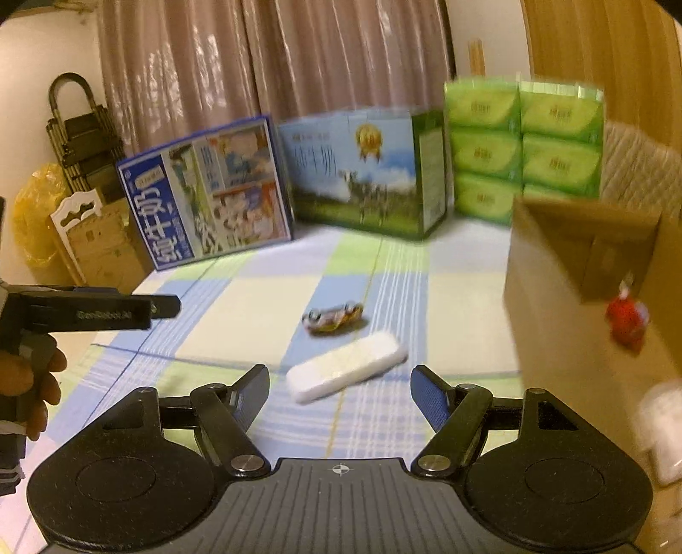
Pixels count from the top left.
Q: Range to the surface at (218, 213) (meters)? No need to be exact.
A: Maybe 0.50 meters.
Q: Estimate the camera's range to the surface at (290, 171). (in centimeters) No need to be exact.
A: That's 55 centimeters.
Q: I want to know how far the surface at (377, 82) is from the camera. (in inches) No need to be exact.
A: I'd say 45 inches.
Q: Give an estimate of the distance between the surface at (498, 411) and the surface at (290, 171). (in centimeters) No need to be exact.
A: That's roughly 56 centimeters.
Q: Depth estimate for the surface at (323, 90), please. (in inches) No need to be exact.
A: The camera is 49 inches from the surface at (323, 90).
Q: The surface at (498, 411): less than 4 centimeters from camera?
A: No.
